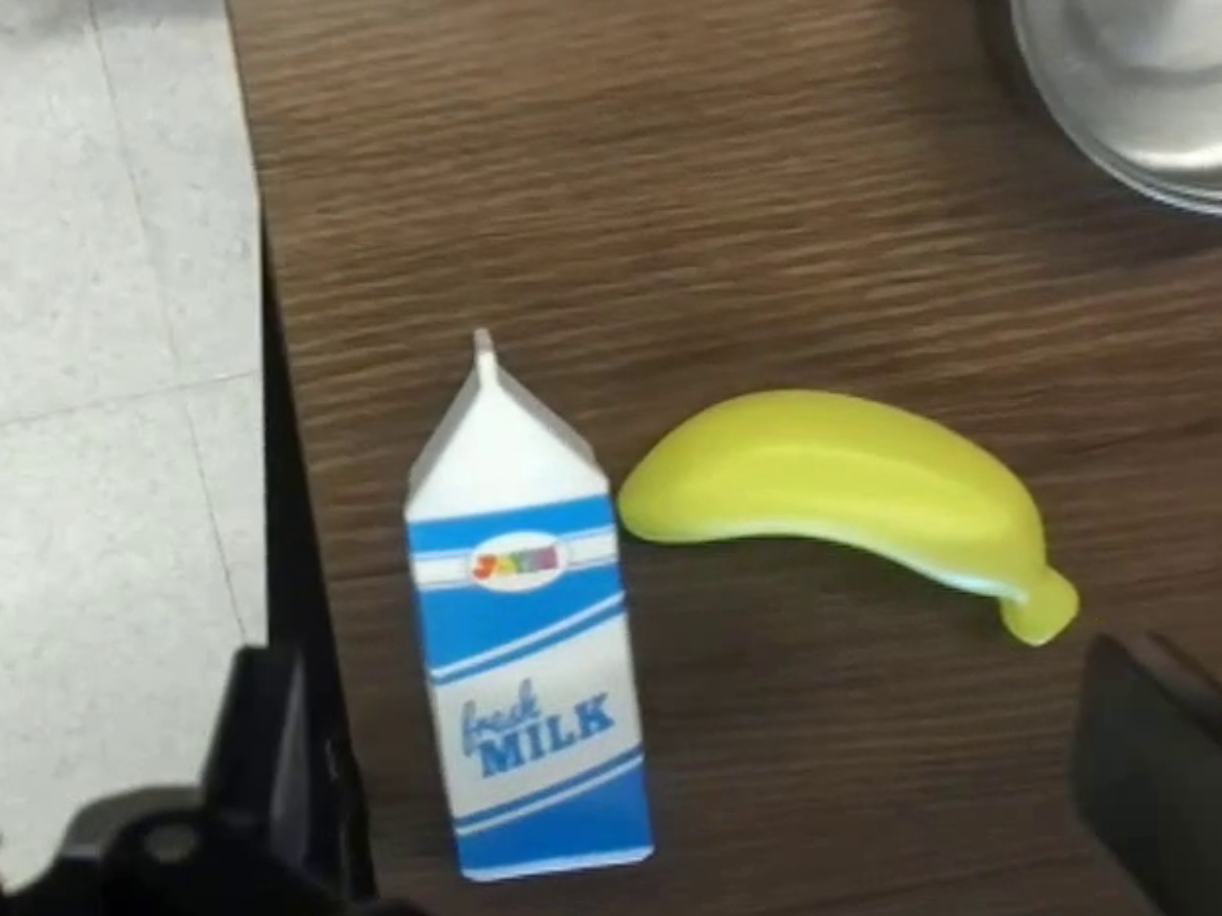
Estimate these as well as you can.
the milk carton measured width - 4.0 cm
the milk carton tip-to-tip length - 10.7 cm
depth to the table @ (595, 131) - 29.7 cm
